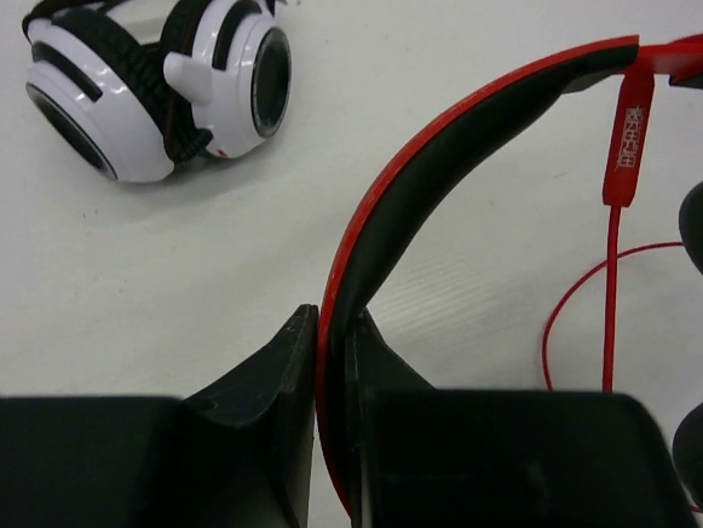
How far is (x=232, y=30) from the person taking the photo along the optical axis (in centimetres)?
25.5

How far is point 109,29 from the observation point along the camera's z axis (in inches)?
9.50

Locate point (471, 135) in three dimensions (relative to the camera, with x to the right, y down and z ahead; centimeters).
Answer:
(3.1, -3.3, 12.1)

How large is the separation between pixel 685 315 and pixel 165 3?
1.383 feet

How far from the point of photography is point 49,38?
0.781 ft

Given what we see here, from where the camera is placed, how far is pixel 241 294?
0.297 meters

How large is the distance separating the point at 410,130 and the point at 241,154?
130 millimetres

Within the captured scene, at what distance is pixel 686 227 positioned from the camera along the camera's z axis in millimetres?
156

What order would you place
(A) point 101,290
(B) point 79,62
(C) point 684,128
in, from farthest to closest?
(C) point 684,128 > (A) point 101,290 > (B) point 79,62

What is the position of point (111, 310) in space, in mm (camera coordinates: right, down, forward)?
(-145, 28, 285)

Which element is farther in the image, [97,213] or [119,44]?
[97,213]

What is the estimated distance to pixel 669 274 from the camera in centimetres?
33.2

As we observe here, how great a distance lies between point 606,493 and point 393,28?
0.415 metres

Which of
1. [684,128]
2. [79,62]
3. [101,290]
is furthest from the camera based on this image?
[684,128]

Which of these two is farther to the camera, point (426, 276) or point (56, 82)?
point (426, 276)

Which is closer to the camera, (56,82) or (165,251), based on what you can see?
(56,82)

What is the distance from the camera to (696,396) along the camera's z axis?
0.302 m

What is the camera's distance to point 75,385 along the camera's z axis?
268mm

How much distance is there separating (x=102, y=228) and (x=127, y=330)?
0.071 m

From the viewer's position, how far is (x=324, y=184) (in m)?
0.330

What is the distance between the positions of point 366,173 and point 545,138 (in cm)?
14.6

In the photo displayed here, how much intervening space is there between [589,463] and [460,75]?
39.0 cm

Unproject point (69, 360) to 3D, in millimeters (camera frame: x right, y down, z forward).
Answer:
(-164, 56, 272)
